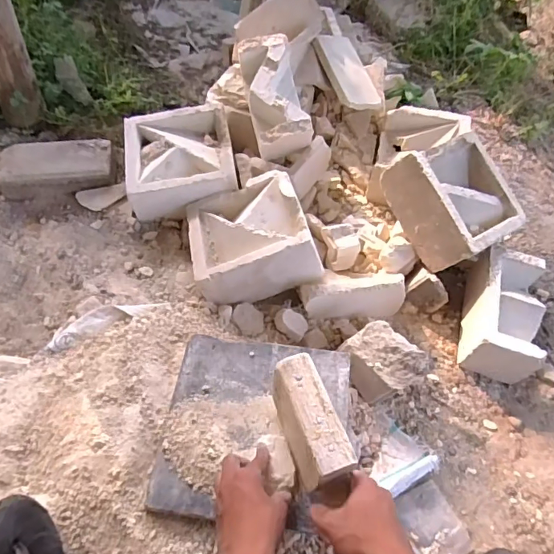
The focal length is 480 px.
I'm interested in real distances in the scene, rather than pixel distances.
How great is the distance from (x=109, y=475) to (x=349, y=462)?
0.988 ft

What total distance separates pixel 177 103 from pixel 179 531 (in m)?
0.931

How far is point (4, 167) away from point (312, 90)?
26.11 inches

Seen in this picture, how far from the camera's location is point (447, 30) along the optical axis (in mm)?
1317

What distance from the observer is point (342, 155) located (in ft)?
3.467

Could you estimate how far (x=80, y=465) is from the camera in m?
0.597

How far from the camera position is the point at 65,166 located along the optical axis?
36.37 inches

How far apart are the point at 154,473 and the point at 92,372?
0.186m

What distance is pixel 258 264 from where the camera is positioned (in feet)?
2.504

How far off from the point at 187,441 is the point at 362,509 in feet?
0.798

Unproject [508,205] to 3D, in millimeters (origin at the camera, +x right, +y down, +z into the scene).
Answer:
(422, -131, 868)

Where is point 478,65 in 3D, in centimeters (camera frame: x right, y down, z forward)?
(53.0, -55.5, 124.9)

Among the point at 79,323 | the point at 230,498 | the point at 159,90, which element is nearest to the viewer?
the point at 230,498

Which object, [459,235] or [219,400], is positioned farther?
[459,235]

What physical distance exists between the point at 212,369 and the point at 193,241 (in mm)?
247

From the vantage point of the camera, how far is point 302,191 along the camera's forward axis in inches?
37.63

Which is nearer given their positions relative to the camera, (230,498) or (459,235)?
(230,498)

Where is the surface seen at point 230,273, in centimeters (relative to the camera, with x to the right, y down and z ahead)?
(-7.4, -0.6, 76.4)

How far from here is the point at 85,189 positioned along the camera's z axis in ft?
3.089

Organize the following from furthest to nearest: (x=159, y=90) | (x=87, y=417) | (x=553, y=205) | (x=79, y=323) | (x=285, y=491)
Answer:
(x=159, y=90), (x=553, y=205), (x=79, y=323), (x=87, y=417), (x=285, y=491)

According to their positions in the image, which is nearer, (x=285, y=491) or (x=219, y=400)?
(x=285, y=491)

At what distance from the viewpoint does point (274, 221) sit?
834mm

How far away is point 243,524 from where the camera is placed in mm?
470
